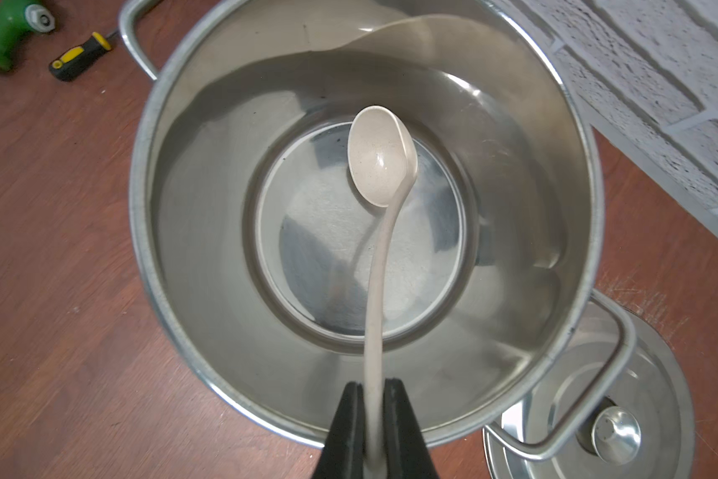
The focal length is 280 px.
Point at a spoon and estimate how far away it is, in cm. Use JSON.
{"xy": [381, 151], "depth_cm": 25.8}
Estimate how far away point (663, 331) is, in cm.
35.4
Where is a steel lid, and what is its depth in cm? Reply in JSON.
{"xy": [649, 393], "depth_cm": 33.1}
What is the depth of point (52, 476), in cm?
26.9
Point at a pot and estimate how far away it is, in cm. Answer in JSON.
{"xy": [252, 220], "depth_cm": 30.0}
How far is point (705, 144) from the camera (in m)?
0.341
